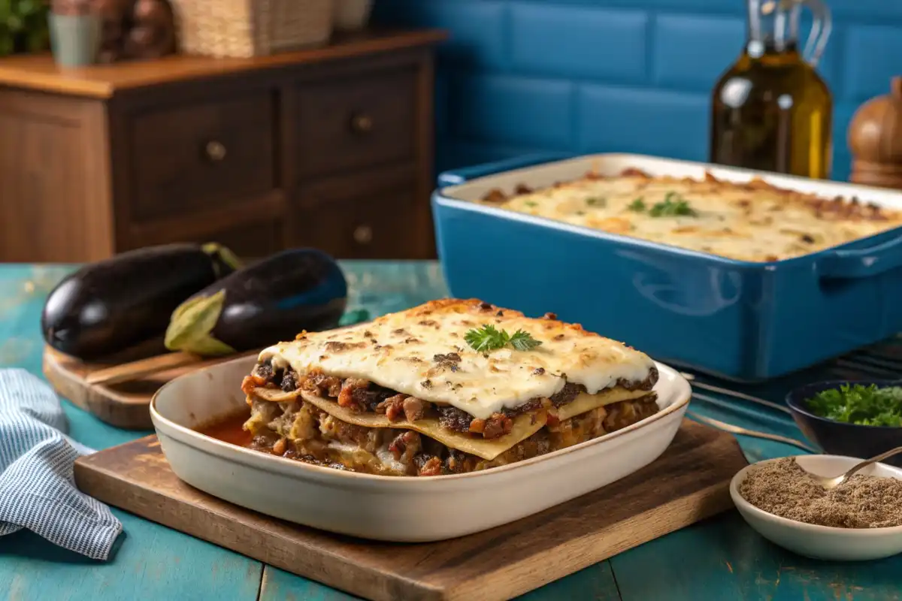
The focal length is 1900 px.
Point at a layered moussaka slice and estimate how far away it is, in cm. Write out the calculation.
Position in the image: (443, 389)
Opposite edges: (249, 403), (657, 379)
Span in pixels = √((657 − 249)² + (403 − 379)²) = 409 px
Physical span ≈ 19.6 cm
Distance = focal length × physical span / span in pixels = 1900 × 19.6 / 409 = 91.1 cm
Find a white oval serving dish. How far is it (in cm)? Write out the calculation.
Position in the image: (392, 493)
Opposite edges: (168, 461), (655, 457)
Span in pixels = √((655 − 168)² + (461 − 457)²) = 487 px
Physical span ≈ 22.4 cm
Distance = focal length × physical span / span in pixels = 1900 × 22.4 / 487 = 87.4 cm
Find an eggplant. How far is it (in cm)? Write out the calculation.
Position in the image: (127, 297)
Opposite edges: (44, 335), (230, 251)
Span in pixels = √((230 − 44)² + (335 − 251)²) = 204 px
Physical span ≈ 12.4 cm
Distance = focal length × physical span / span in pixels = 1900 × 12.4 / 204 = 115.5 cm
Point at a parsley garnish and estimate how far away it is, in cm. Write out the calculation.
Position in the image: (499, 339)
Opposite edges: (464, 336), (540, 342)
Span in pixels = √((540 − 464)² + (342 − 336)²) = 76 px
Physical span ≈ 3.8 cm
Distance = focal length × physical span / span in pixels = 1900 × 3.8 / 76 = 95.0 cm
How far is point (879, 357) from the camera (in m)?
1.177
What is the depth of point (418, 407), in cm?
87.3
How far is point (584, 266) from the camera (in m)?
1.131
